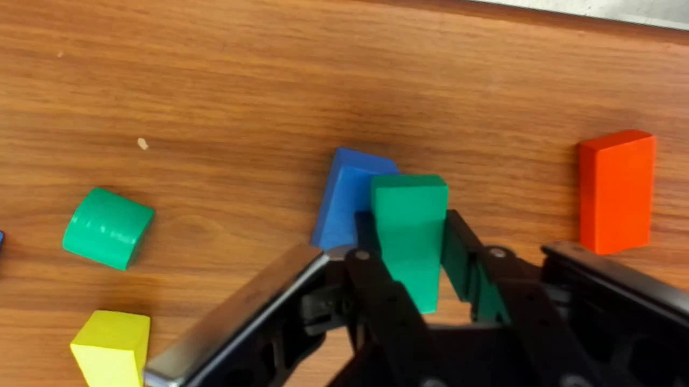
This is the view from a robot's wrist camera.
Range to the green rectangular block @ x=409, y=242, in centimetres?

16.7 centimetres

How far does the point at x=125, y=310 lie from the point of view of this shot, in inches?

8.9 inches

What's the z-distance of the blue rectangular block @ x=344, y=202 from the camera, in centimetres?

17.9 centimetres

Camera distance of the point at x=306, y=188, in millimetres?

208 millimetres

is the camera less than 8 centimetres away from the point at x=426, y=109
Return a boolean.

False

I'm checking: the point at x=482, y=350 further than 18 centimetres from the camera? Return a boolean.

False

